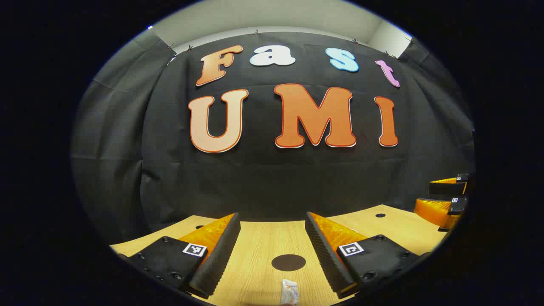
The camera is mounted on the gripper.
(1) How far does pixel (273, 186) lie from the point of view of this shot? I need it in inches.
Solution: 22.0
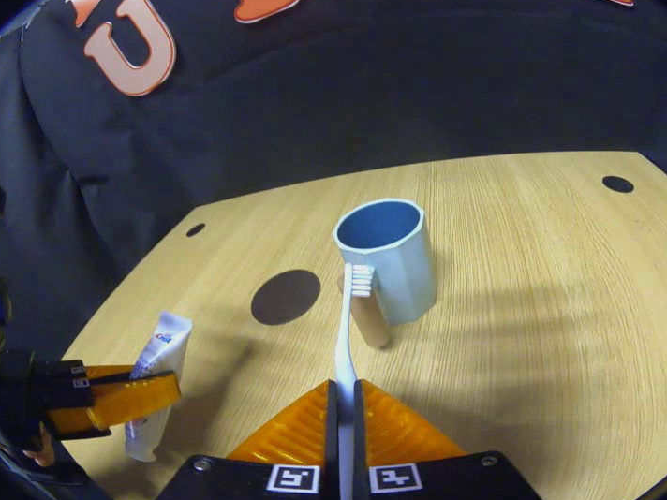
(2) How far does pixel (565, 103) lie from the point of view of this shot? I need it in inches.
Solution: 12.8
